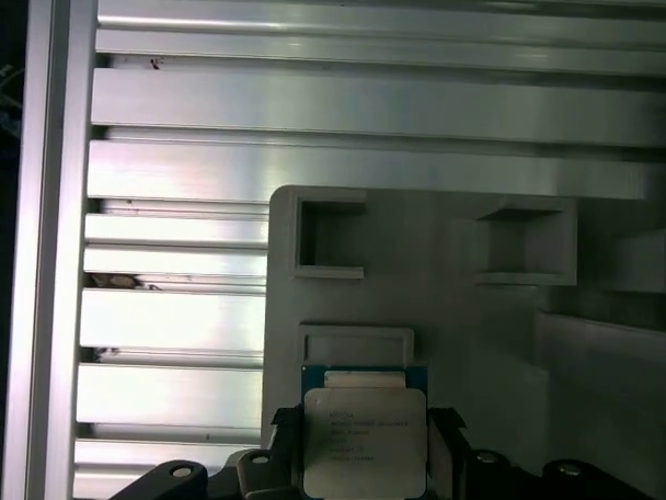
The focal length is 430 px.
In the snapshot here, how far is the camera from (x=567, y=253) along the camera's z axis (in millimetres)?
187

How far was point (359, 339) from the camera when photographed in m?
0.212

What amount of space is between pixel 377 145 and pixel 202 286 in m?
0.121

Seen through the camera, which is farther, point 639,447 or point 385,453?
point 639,447

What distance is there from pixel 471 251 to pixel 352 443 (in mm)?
123

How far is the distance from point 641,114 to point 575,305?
0.112 m

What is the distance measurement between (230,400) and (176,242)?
0.291ft

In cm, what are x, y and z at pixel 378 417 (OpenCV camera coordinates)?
(1.5, 5.6, 14.4)

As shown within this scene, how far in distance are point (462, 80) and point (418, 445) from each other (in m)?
0.189

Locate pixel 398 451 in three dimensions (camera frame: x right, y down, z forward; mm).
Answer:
(22, 67, 143)

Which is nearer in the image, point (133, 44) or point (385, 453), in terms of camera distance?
point (385, 453)

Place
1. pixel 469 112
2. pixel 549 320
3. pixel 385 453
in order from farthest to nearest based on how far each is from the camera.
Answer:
1. pixel 469 112
2. pixel 549 320
3. pixel 385 453

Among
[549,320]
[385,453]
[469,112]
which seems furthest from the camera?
[469,112]

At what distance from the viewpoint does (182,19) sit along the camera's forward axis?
9.37 inches

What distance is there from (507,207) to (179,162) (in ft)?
0.552

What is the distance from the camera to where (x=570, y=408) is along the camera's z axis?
222 millimetres

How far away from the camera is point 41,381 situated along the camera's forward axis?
228 mm

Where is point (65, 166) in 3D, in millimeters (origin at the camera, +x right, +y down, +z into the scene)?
(-144, -45, 234)

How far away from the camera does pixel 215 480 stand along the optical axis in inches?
4.09

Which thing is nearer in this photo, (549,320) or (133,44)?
(549,320)

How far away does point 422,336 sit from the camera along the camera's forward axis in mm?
223

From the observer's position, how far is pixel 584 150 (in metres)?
0.235

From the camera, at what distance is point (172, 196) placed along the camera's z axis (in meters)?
0.233
